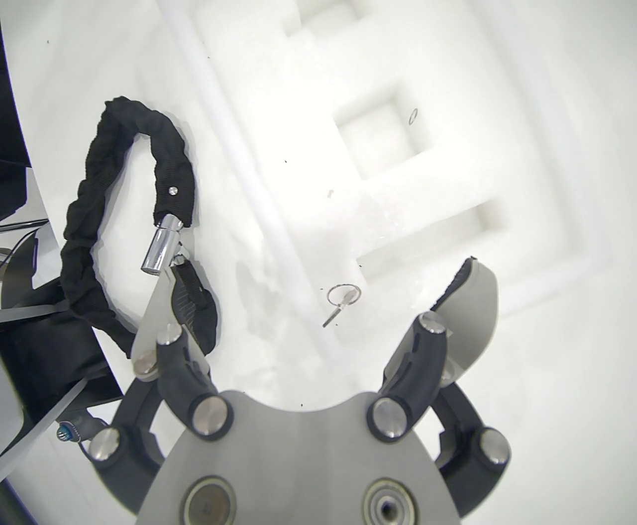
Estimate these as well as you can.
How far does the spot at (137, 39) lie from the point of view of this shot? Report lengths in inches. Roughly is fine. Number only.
8

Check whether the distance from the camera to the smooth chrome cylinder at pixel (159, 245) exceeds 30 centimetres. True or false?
False

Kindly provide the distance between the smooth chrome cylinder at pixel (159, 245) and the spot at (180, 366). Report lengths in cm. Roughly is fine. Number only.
14

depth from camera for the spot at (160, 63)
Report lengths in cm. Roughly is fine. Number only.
20

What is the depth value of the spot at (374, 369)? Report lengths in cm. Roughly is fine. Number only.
21

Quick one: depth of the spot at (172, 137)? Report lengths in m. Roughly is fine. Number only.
0.19

